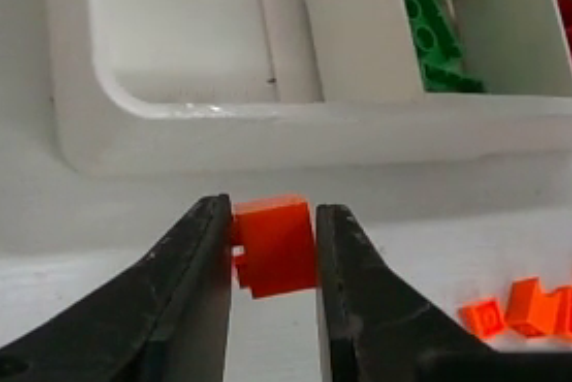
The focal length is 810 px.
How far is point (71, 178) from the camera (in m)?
0.29
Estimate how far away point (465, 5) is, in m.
0.39
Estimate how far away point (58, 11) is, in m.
0.27
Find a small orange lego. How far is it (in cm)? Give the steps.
Location: (275, 263)
Opposite edges: (265, 199), (281, 294)
Apparent span = √((281 − 265)² + (294 − 199)²) = 96 px
True span ≈ 1.7 cm
Depth = focal length × true span / apparent span = 810 × 1.7 / 96 = 14.3 cm
